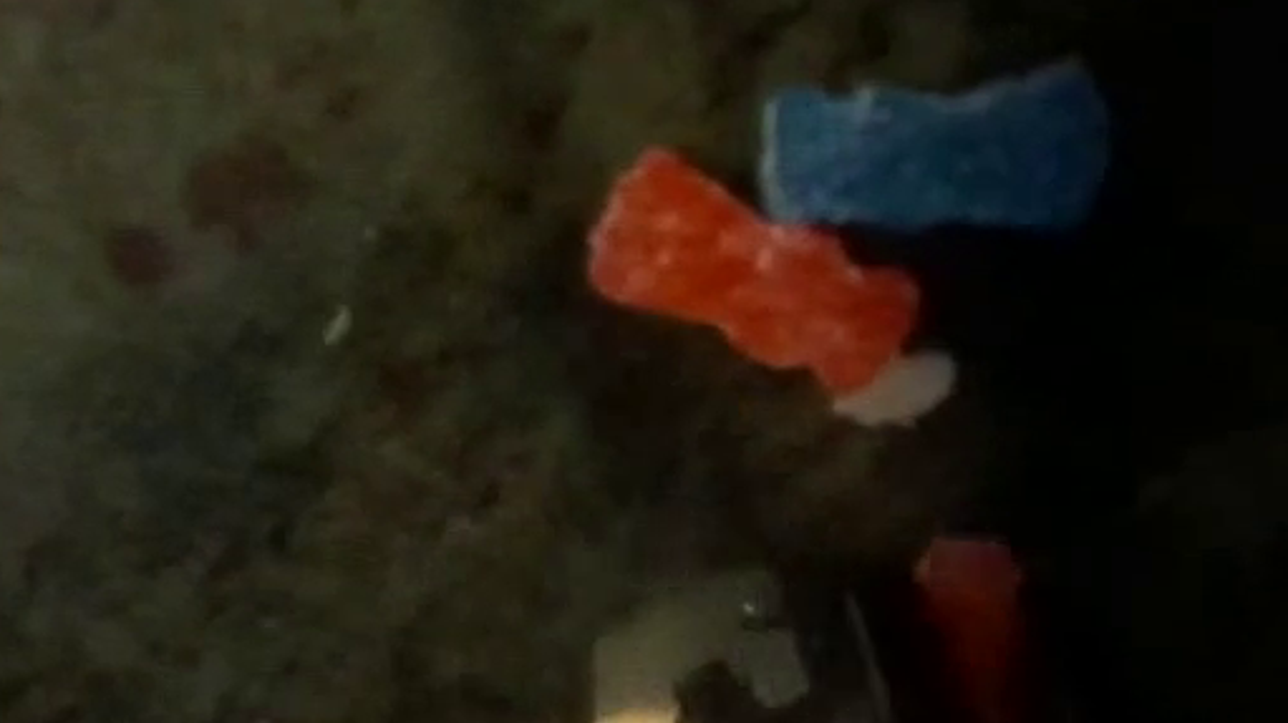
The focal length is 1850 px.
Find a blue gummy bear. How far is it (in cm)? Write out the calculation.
Pixel: (943, 152)
Edges: (762, 148), (1110, 148)
Size in pixels = 1110 - 762 = 348 px
True size ≈ 3.0 cm
Distance = focal length · true size / size in pixels = 1850 · 3.0 / 348 = 15.9 cm
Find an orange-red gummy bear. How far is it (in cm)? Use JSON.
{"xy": [734, 265], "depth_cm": 15.9}
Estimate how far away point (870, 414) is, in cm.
17.0
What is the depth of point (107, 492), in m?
0.171
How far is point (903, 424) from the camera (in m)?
0.171
